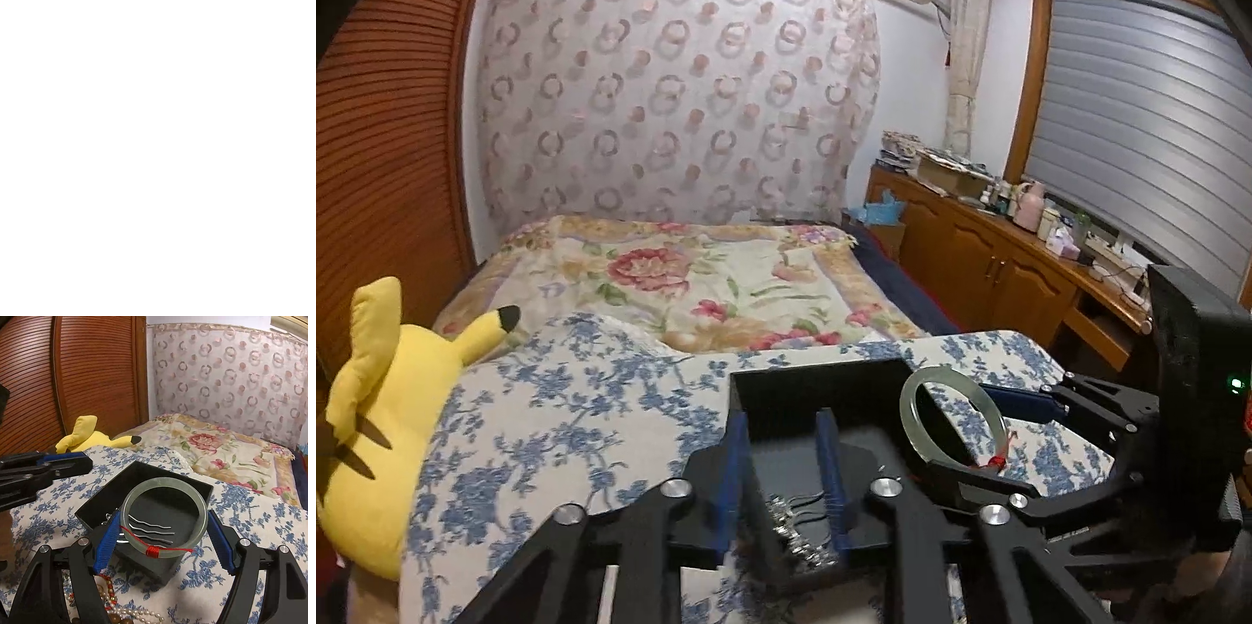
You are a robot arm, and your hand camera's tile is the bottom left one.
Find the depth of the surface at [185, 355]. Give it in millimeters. 1487 mm.
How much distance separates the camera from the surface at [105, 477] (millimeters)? 297 mm.
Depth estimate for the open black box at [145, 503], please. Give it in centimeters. 23.2 cm.
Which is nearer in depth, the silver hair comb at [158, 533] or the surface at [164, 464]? The silver hair comb at [158, 533].
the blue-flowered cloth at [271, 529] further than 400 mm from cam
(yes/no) No.
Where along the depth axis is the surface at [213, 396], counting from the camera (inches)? 64.5 in.
